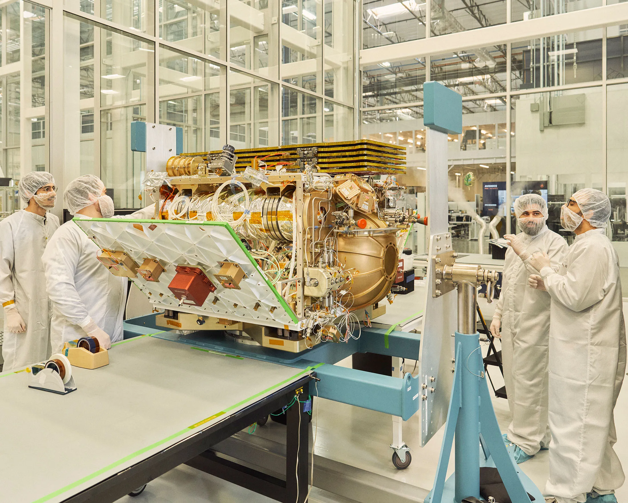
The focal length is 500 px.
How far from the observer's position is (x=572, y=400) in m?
2.33

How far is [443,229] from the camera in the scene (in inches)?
73.4

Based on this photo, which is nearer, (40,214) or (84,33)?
(40,214)

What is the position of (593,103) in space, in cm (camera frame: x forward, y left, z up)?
(666, -374, 198)

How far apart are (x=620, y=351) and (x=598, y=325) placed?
9.9 inches

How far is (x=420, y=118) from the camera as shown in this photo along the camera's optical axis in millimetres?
8125

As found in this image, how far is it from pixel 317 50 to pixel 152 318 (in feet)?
18.7

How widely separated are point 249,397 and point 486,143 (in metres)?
6.65

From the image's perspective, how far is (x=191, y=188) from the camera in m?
2.55

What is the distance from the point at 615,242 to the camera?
20.9 feet

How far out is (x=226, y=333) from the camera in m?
2.54

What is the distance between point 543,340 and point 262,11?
543 centimetres

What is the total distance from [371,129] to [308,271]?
6.80 metres

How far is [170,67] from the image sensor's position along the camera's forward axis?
5055 mm

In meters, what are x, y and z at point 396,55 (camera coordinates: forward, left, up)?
(7.78, -1.29, 3.06)

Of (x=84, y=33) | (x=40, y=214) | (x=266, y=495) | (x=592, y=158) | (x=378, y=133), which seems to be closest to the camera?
(x=266, y=495)

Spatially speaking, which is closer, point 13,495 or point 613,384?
point 13,495

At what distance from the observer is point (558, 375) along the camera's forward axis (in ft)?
7.81

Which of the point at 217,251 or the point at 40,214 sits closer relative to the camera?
the point at 217,251

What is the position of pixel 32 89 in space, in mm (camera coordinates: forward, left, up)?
(3793, 2144, 1236)

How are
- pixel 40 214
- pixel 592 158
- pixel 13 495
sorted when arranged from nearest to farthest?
pixel 13 495 < pixel 40 214 < pixel 592 158

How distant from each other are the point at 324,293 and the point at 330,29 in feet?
21.8

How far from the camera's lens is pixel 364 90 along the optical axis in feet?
27.3
